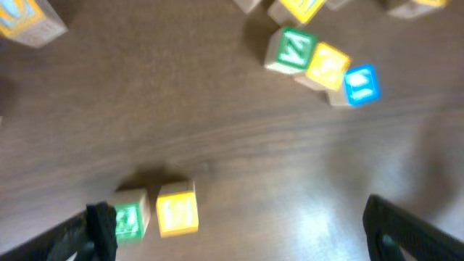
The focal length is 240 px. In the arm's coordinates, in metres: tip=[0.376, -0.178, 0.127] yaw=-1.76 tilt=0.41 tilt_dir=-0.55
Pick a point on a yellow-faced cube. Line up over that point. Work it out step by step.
Yellow-faced cube: at (176, 201)
Going straight down, the gripper lands at: (210, 155)
Gap right in the picture ≈ -0.029 m
Gap up in the picture ≈ -0.032 m
Picture right, in the arm's axes = (cos(yaw), sin(yaw)) = (cos(-1.76), sin(-1.76)) = (-0.188, -0.982)
Picture up, in the arm's axes = (-sin(yaw), cos(yaw)) = (0.982, -0.188)
Move = gap right · picture right + gap up · picture up = -0.029 · (-0.188, -0.982) + (-0.032) · (0.982, -0.188) = (-0.026, 0.034) m
Goal = tip + move = (0.376, -0.178) + (-0.026, 0.034) = (0.350, -0.144) m
Distance to move = √((-0.026)² + 0.034²) = 0.043 m
Lined up to begin with (within 0.02 m)? 0.043 ≥ 0.02, so no
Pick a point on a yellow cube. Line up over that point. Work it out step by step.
Yellow cube: at (330, 61)
Going straight down, the gripper lands at: (210, 155)
Gap right in the picture ≈ 0.100 m
Gap up in the picture ≈ 0.084 m
Picture right, in the arm's axes = (cos(yaw), sin(yaw)) = (cos(-1.76), sin(-1.76)) = (-0.188, -0.982)
Picture up, in the arm's axes = (-sin(yaw), cos(yaw)) = (0.982, -0.188)
Move = gap right · picture right + gap up · picture up = 0.100 · (-0.188, -0.982) + 0.084 · (0.982, -0.188) = (0.064, -0.114) m
Goal = tip + move = (0.376, -0.178) + (0.064, -0.114) = (0.440, -0.292) m
Distance to move = √(0.064² + (-0.114)²) = 0.131 m
Lined up to begin with (within 0.02 m)? 0.131 ≥ 0.02, so no
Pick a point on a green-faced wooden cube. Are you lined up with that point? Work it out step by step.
Green-faced wooden cube: at (129, 202)
Going straight down, the gripper lands at: (210, 155)
Gap right in the picture ≈ -0.068 m
Gap up in the picture ≈ -0.033 m
Picture right, in the arm's axes = (cos(yaw), sin(yaw)) = (cos(-1.76), sin(-1.76)) = (-0.188, -0.982)
Picture up, in the arm's axes = (-sin(yaw), cos(yaw)) = (0.982, -0.188)
Move = gap right · picture right + gap up · picture up = -0.068 · (-0.188, -0.982) + (-0.033) · (0.982, -0.188) = (-0.020, 0.073) m
Goal = tip + move = (0.376, -0.178) + (-0.020, 0.073) = (0.356, -0.105) m
Distance to move = √((-0.020)² + 0.073²) = 0.076 m
Lined up (within 0.02 m)? 0.076 ≥ 0.02, so no
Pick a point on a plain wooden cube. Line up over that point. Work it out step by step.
Plain wooden cube: at (404, 10)
Going straight down, the gripper lands at: (210, 155)
Gap right in the picture ≈ 0.185 m
Gap up in the picture ≈ 0.140 m
Picture right, in the arm's axes = (cos(yaw), sin(yaw)) = (cos(-1.76), sin(-1.76)) = (-0.188, -0.982)
Picture up, in the arm's axes = (-sin(yaw), cos(yaw)) = (0.982, -0.188)
Move = gap right · picture right + gap up · picture up = 0.185 · (-0.188, -0.982) + 0.140 · (0.982, -0.188) = (0.103, -0.208) m
Goal = tip + move = (0.376, -0.178) + (0.103, -0.208) = (0.479, -0.386) m
Distance to move = √(0.103² + (-0.208)²) = 0.232 m
Lined up to begin with (within 0.02 m)? 0.232 ≥ 0.02, so no
